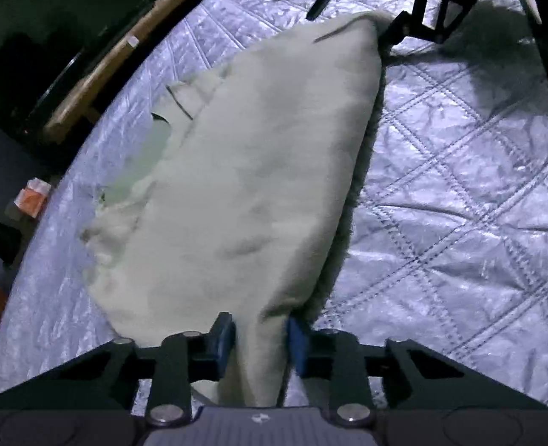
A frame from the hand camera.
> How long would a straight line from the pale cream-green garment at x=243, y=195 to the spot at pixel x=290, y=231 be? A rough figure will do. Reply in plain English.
roughly 2 inches
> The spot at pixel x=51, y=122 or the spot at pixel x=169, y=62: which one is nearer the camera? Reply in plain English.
The nearer one is the spot at pixel x=169, y=62.
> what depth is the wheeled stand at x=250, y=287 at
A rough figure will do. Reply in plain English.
I don't see the wheeled stand anywhere in the frame.
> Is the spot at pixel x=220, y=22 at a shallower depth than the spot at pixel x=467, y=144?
no
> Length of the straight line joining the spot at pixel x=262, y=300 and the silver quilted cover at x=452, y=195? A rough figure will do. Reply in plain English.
It comes to 5 inches.
